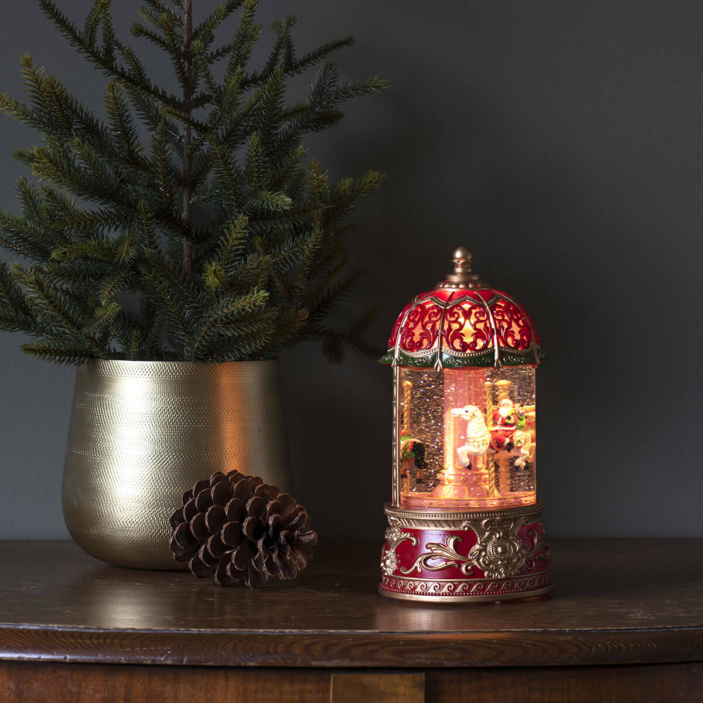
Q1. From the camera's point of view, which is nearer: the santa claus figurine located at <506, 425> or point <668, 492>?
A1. The santa claus figurine located at <506, 425>.

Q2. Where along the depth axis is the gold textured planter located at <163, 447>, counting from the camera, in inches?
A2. 39 in.

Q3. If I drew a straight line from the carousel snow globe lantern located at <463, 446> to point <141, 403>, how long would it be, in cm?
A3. 25 cm.

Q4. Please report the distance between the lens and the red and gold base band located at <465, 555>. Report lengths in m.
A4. 0.92 m.

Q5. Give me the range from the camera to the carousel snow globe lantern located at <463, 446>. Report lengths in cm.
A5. 96 cm.

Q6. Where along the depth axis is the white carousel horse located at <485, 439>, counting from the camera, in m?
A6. 0.95 m.

